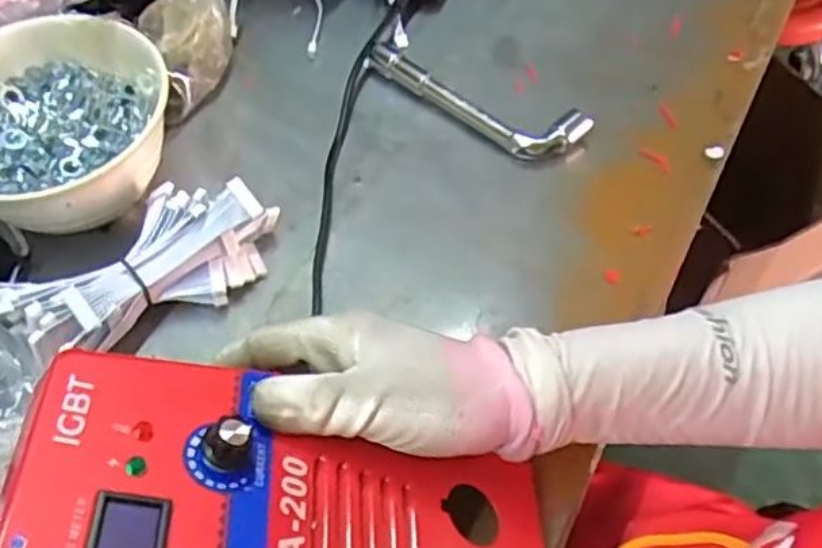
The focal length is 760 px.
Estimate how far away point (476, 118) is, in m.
0.515
